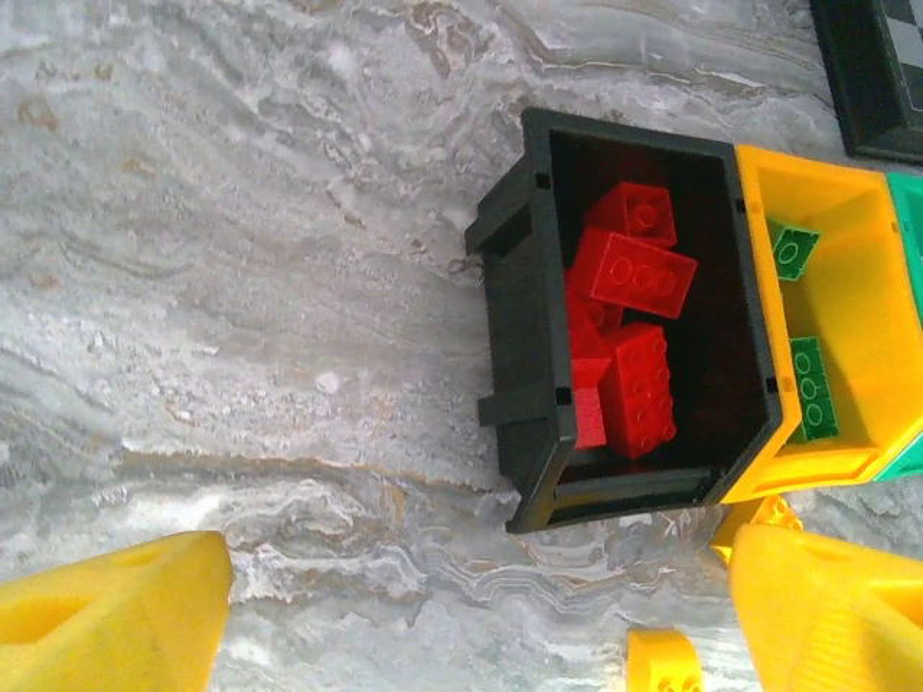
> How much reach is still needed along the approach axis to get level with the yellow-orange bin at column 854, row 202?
10.7 in
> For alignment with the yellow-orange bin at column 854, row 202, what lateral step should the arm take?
8.9 in to the right
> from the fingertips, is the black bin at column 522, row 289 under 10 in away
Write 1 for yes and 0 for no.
1
